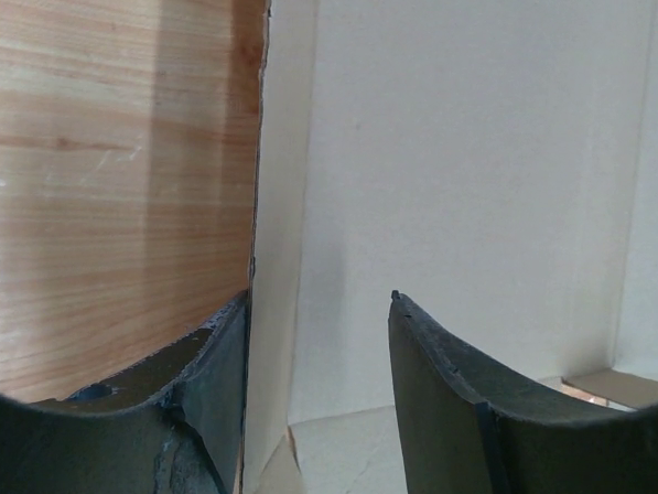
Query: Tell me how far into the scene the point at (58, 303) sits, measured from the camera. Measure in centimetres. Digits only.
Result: 14.3
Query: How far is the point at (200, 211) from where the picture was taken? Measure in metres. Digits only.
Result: 0.163
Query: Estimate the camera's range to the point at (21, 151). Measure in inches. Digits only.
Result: 5.3
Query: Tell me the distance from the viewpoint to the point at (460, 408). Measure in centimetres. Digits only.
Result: 7.3
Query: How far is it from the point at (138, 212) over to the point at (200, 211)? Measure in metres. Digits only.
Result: 0.020
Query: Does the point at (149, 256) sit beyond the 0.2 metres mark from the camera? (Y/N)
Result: N
